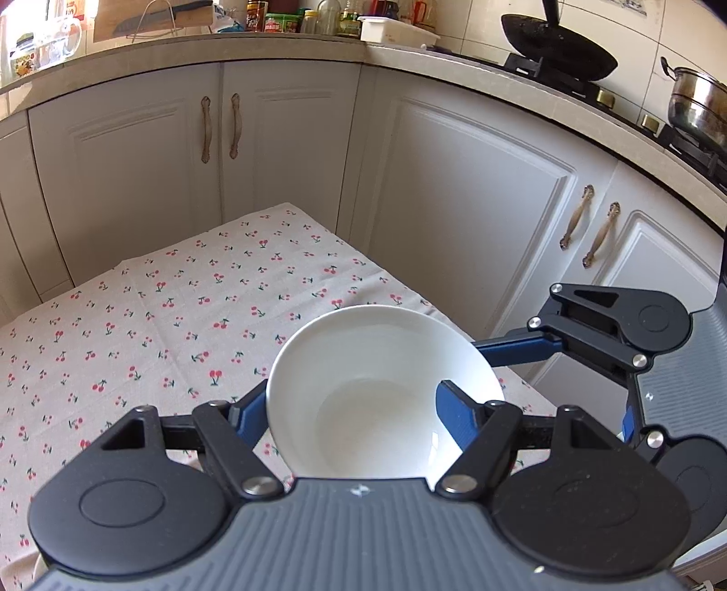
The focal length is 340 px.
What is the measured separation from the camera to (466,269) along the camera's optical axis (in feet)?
2.535

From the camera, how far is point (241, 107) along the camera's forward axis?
1.868 ft

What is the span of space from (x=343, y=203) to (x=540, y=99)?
2.150 ft

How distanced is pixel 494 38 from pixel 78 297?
1.291 metres

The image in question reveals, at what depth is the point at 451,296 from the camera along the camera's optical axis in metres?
0.842

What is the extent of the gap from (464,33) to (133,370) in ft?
4.308

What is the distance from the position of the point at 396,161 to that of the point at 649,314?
750 millimetres

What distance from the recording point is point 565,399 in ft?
2.225

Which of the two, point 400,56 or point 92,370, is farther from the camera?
point 400,56

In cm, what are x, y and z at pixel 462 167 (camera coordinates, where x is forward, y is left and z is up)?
(66.1, -21.9, 29.7)

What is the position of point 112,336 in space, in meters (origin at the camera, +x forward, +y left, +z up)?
(0.291, 0.266, -0.033)

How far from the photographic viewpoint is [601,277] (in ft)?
1.716

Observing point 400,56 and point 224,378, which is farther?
point 400,56

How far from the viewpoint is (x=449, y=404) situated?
12.8 cm

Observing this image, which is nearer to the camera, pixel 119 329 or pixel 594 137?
pixel 119 329

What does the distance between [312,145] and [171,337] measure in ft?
2.088

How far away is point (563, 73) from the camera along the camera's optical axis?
0.526 m

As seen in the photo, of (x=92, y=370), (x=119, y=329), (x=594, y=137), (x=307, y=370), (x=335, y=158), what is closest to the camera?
(x=307, y=370)

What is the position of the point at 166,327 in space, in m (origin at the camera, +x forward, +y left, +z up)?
(0.315, 0.204, -0.022)

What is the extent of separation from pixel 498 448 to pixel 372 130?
857 mm

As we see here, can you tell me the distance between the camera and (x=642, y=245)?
435 mm

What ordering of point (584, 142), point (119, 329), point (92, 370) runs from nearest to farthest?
point (92, 370)
point (119, 329)
point (584, 142)

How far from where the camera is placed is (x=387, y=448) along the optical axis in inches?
6.05
